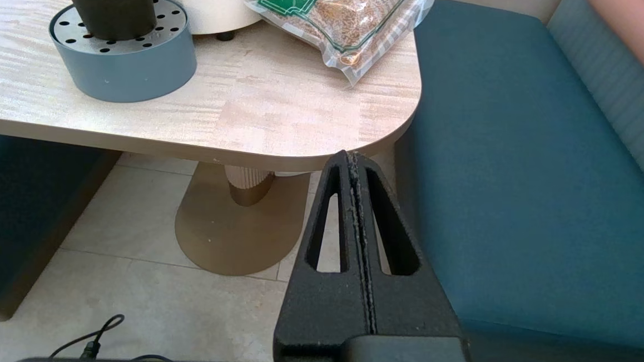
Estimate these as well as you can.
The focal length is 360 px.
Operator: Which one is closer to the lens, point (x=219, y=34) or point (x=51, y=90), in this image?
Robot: point (x=51, y=90)
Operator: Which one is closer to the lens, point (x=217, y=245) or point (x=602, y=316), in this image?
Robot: point (x=602, y=316)
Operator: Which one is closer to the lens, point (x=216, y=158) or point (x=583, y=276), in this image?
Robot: point (x=216, y=158)
